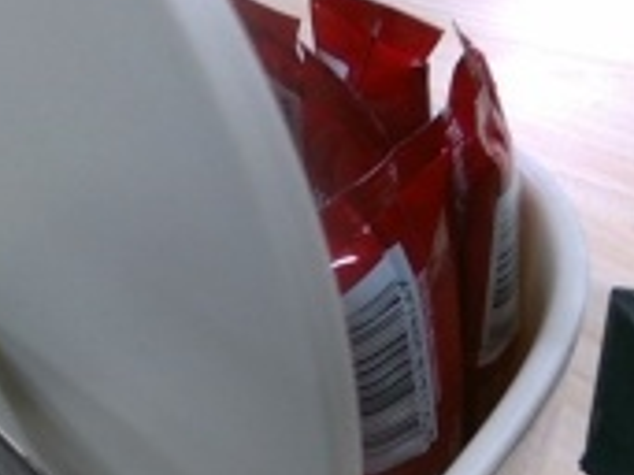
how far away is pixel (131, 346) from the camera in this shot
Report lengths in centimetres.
5.9 cm.

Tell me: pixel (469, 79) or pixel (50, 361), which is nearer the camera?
Pixel (50, 361).

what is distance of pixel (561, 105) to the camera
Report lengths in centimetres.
35.1 cm.

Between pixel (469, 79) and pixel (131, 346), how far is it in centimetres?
6.2 cm.

